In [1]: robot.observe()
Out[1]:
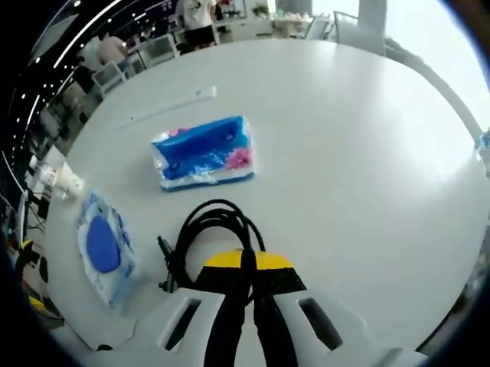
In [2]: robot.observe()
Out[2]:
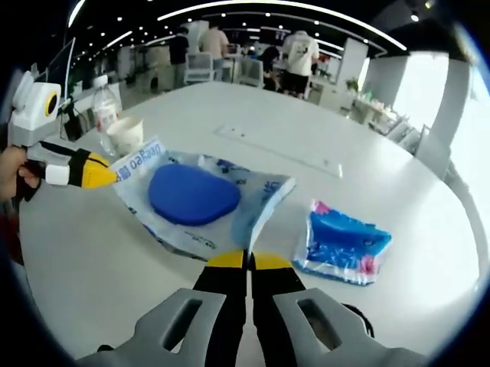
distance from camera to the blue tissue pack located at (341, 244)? 17.1 cm
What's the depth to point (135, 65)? 285.6 cm
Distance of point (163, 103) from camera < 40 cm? no
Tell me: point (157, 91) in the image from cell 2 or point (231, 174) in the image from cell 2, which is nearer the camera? point (231, 174) in the image from cell 2
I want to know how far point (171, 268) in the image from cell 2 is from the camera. 14.1 cm
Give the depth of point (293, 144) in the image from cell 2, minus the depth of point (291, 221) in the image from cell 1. 19.9 cm
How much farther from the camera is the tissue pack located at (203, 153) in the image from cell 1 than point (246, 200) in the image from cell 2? 5.1 cm
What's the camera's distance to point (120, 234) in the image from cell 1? 16.4 cm
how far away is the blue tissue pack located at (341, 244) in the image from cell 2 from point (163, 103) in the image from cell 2 65.9 cm
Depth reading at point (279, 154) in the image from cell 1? 20.6 cm
